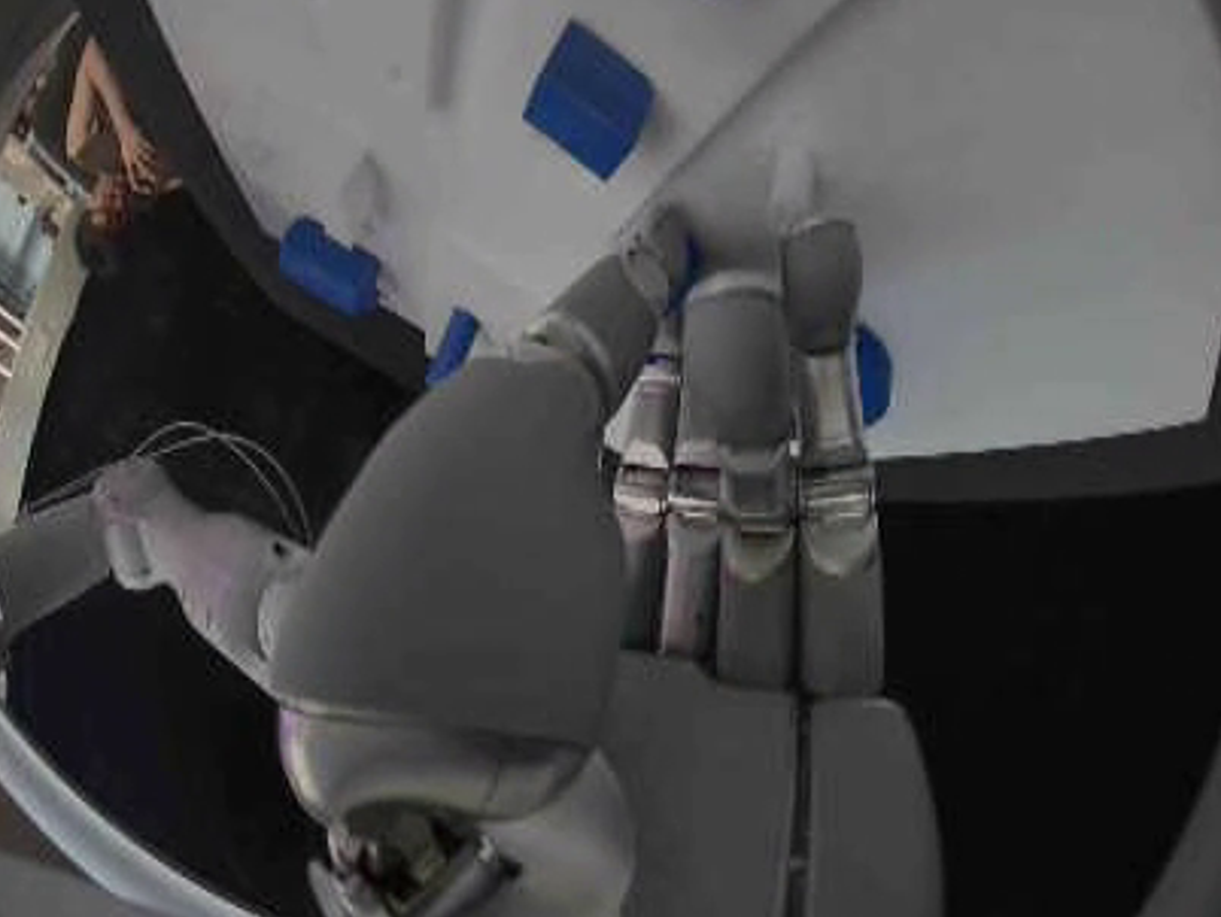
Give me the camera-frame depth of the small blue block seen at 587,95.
6.7cm, roughly.

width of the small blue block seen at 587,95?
2.1cm wide.

